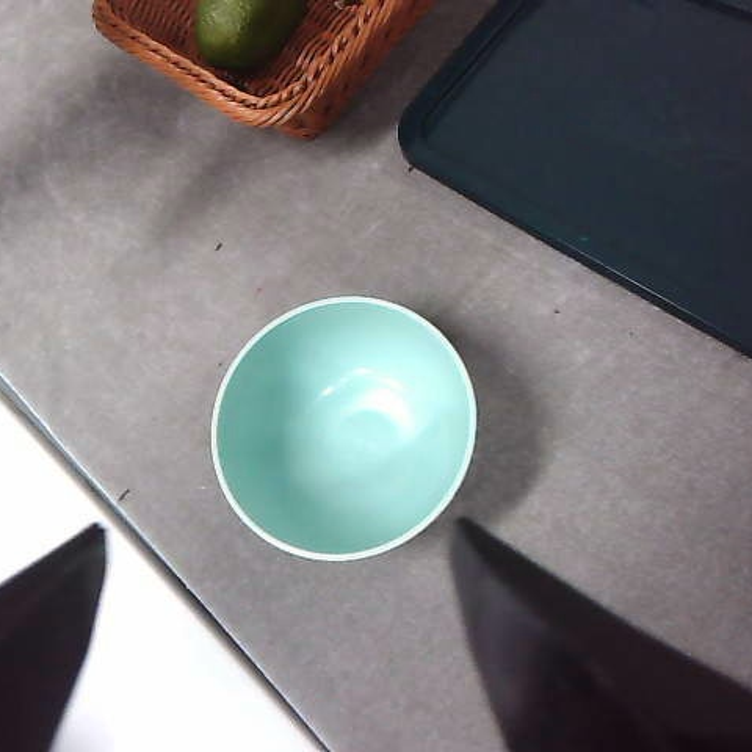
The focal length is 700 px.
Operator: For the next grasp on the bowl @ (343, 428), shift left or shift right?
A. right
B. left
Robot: A
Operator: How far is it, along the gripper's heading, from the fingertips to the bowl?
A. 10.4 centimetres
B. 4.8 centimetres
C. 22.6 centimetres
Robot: C
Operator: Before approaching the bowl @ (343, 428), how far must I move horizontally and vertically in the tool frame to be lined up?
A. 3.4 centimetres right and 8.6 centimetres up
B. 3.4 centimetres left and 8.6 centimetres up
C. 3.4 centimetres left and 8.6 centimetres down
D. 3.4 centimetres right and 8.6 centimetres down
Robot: D
